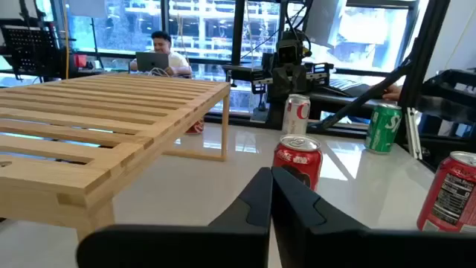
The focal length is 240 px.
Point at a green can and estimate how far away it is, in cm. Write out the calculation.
Pixel: (385, 121)
Edge pixels: (375, 151), (390, 104)
Apparent span = sqrt((390 - 375)^2 + (151 - 104)^2) = 49 px
Actual span: about 12.6 cm
Depth = focal length * actual span / apparent span = 240 * 12.6 / 49 = 61.7 cm
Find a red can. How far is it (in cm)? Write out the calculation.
Pixel: (298, 155)
Edge pixels: (274, 155), (321, 165)
Apparent span = sqrt((321 - 274)^2 + (165 - 155)^2) = 48 px
Actual span: about 5.9 cm
Depth = focal length * actual span / apparent span = 240 * 5.9 / 48 = 29.5 cm
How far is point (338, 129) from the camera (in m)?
0.75
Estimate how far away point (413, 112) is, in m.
0.67
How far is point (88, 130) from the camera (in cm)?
19.7
